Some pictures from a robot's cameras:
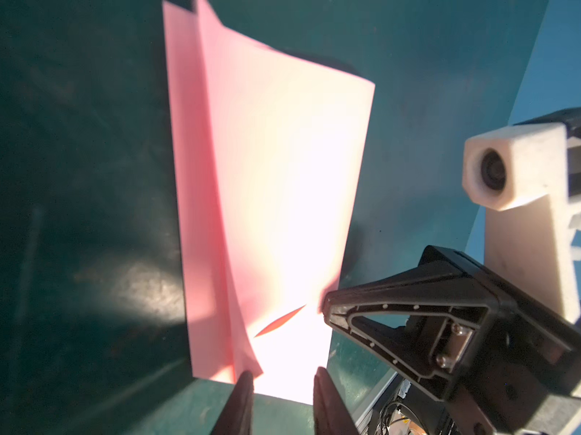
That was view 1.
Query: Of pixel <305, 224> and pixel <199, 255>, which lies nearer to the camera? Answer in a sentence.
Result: From the camera's viewpoint, the closer of pixel <305, 224> and pixel <199, 255> is pixel <199, 255>.
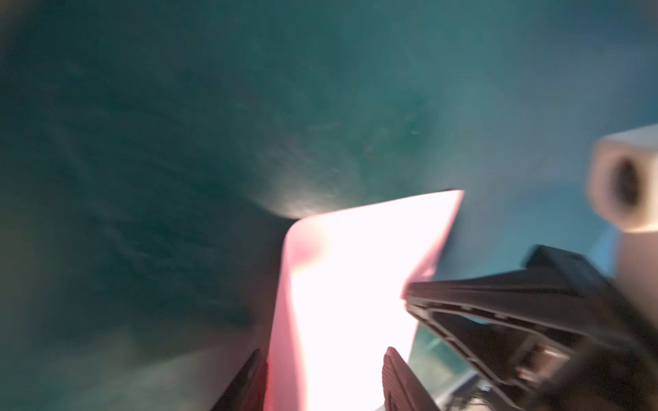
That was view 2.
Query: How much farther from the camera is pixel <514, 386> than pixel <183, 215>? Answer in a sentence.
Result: The additional distance from the camera to pixel <514, 386>, beyond pixel <183, 215>, is 5.8 cm.
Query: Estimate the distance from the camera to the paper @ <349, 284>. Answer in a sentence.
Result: The paper @ <349, 284> appears at a camera distance of 12.1 cm.
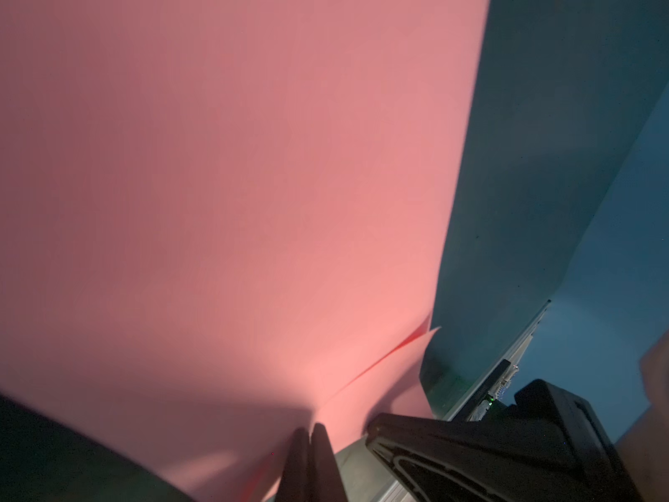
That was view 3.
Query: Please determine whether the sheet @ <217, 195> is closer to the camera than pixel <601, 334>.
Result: yes
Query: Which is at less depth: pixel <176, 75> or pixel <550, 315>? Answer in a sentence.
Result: Weighing pixel <176, 75> against pixel <550, 315> for camera distance, the nearer is pixel <176, 75>.
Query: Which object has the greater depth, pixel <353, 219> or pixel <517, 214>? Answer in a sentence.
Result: Checking pixel <353, 219> against pixel <517, 214>, the farther from the camera turns out to be pixel <517, 214>.
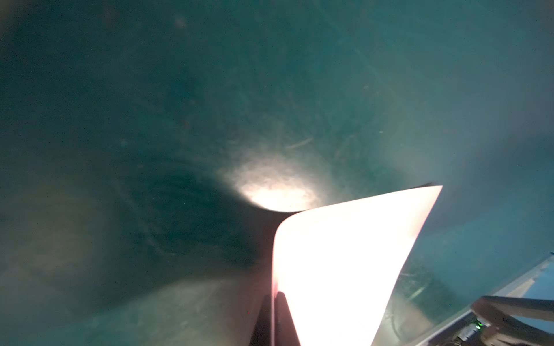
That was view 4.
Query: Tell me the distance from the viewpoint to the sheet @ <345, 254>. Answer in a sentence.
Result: The sheet @ <345, 254> is at a depth of 12.7 cm.
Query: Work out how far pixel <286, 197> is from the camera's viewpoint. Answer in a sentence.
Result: The depth at pixel <286, 197> is 9.0 cm.
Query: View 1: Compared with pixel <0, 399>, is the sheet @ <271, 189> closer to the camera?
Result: no
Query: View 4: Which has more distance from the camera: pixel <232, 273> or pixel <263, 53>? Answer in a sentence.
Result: Ranking pixel <263, 53> and pixel <232, 273> by depth, the farther comes out as pixel <232, 273>.
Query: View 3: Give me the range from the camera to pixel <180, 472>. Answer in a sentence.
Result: The distance from the camera to pixel <180, 472> comes out to 5.9 cm.
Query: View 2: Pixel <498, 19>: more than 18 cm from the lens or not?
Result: no
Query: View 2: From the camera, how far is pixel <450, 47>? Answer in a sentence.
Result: From where the picture was taken, pixel <450, 47> is about 9.1 cm away.
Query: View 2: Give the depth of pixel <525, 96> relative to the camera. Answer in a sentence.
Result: From where the picture was taken, pixel <525, 96> is about 12.9 cm away.
